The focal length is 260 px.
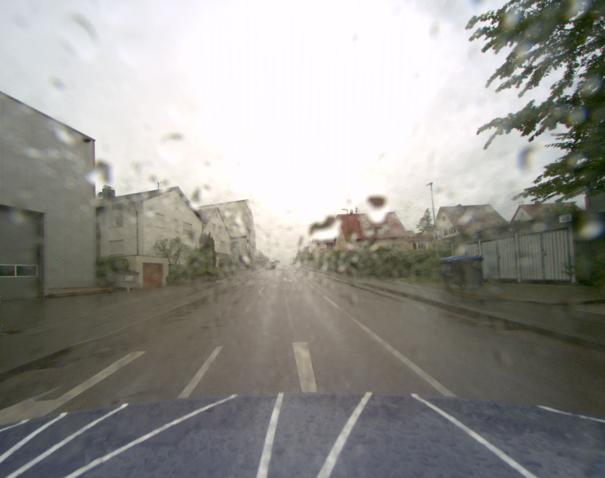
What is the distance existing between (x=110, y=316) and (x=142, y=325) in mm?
2012

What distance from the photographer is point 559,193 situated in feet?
23.6

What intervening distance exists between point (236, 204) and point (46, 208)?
46.0 m

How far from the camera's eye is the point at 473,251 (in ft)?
41.4

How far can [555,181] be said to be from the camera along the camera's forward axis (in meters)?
6.91

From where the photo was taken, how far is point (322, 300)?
10722 millimetres

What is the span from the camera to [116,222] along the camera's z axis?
24.8 metres

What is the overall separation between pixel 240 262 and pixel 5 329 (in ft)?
152

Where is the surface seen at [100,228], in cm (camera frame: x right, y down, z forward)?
(-2028, -110, 2463)

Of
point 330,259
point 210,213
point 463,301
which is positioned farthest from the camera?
point 210,213

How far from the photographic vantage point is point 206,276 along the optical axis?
2282 cm

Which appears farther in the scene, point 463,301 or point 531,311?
point 463,301

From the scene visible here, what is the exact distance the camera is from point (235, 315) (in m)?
8.25

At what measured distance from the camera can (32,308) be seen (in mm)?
9805

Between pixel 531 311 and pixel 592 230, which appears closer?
pixel 531 311

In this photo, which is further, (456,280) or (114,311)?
(456,280)

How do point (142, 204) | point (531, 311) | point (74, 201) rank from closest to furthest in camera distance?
point (531, 311), point (74, 201), point (142, 204)

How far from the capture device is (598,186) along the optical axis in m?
7.40

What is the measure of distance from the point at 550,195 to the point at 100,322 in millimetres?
13282

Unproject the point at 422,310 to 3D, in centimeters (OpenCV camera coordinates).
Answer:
(365, 224, 821)

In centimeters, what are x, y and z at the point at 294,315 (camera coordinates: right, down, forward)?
(-28, 237, 788)

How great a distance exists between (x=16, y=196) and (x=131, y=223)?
11.0m

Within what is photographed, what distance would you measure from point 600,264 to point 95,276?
961 inches
